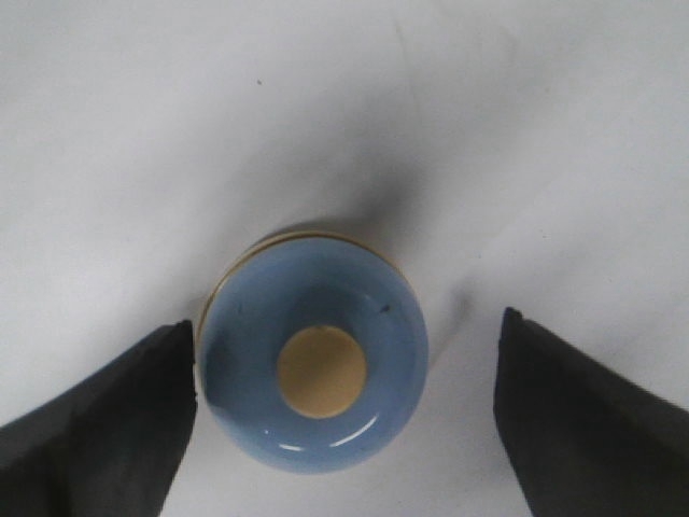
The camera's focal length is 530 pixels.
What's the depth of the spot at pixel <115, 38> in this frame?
0.148 m from the camera.
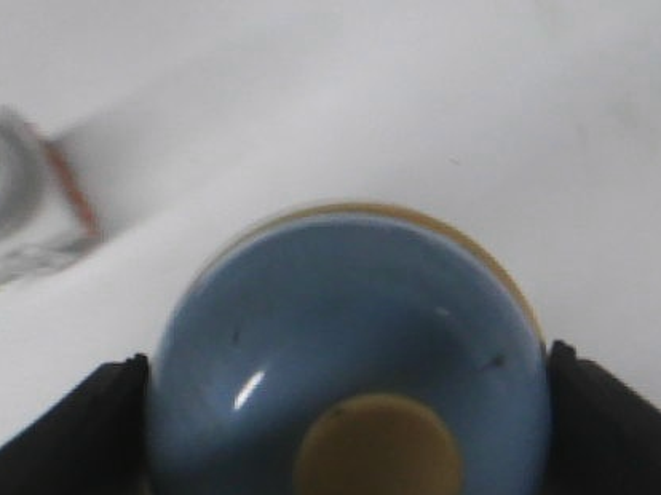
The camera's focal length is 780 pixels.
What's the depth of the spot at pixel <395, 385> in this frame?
0.092 m from the camera.
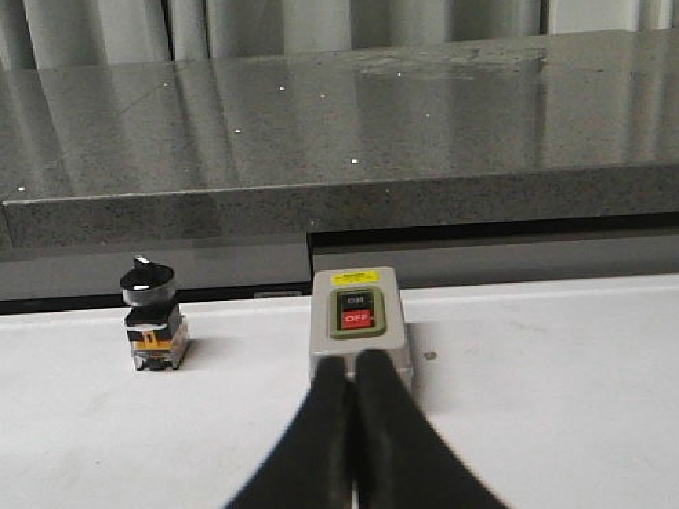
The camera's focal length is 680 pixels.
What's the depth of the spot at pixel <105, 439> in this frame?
0.406 m from the camera.
